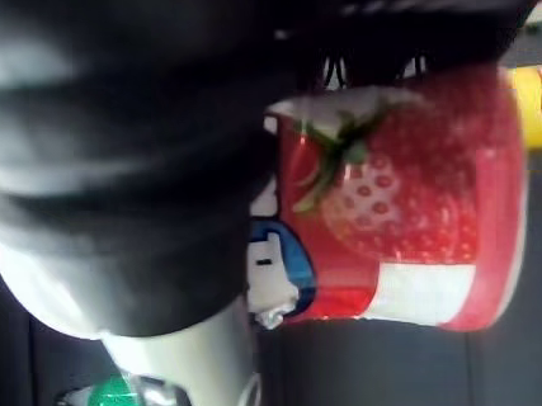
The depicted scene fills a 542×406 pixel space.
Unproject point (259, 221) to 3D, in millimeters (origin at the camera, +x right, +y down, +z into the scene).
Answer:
(-2, 4, 87)

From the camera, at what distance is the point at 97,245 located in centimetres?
6.3

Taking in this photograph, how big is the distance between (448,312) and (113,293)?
0.081m

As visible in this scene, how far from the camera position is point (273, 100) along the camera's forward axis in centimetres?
6.8

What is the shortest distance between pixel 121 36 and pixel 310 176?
4.7 centimetres

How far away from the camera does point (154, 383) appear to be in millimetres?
82

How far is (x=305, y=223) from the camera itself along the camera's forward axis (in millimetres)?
88

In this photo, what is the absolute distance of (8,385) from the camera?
1.680ft

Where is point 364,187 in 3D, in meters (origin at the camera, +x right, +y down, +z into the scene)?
(0.022, -0.004, 0.088)

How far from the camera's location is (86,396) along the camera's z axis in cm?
49.5

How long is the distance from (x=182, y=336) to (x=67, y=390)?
0.556 m

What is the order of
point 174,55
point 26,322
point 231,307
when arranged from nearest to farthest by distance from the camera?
point 174,55, point 231,307, point 26,322

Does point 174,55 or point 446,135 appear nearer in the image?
point 174,55

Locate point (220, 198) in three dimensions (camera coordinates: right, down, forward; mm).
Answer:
(-8, -1, 66)

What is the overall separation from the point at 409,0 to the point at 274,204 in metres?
0.047

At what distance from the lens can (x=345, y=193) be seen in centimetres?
8.8

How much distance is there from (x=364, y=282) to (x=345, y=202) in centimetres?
2.2

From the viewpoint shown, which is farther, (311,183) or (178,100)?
(311,183)

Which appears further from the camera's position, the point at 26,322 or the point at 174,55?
the point at 26,322

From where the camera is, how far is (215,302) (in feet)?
0.246

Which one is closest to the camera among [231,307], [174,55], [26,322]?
[174,55]

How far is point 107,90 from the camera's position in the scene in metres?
0.052

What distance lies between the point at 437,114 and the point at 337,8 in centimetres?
3.1
